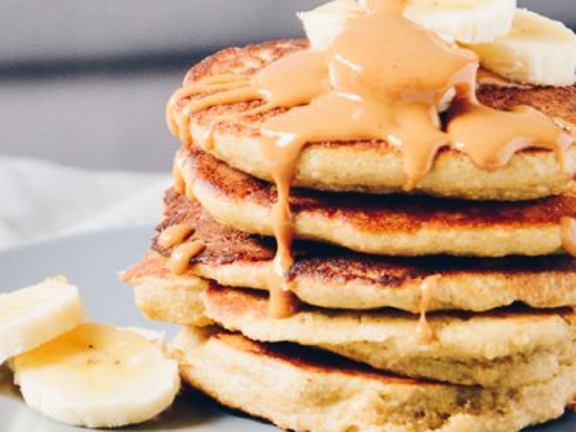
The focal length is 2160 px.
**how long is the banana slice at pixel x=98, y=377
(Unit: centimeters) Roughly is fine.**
I'd guess 4 centimetres.

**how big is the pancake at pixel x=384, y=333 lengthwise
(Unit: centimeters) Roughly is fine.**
I'd say 9 centimetres.

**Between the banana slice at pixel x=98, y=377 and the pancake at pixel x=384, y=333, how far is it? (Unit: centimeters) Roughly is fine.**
It's about 6 centimetres.

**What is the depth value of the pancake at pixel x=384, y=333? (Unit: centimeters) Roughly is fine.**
The depth is 44 centimetres.

